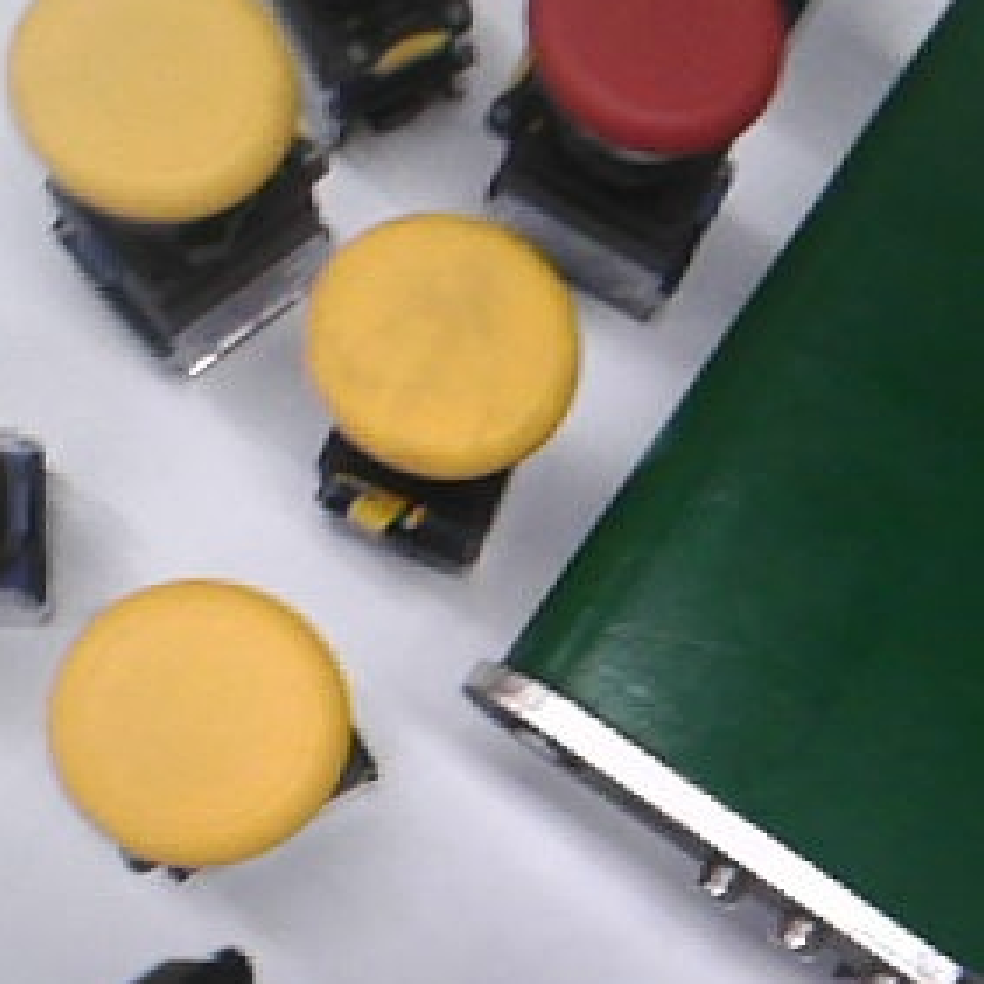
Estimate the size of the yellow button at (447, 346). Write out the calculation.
True size ≈ 3.6 cm
Edges: (309, 346), (576, 346)
Apparent size = 576 - 309 = 267 px
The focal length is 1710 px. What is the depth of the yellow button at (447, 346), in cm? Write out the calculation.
Distance = focal length · true size / apparent size = 1710 · 3.6 / 267 = 23.1 cm
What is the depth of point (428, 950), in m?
0.298
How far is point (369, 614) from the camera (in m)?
0.304
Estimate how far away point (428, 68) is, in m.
0.295
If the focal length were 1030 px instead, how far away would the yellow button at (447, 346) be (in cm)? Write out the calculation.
Distance = focal length · true size / apparent size = 1030 · 3.6 / 267 = 13.9 cm
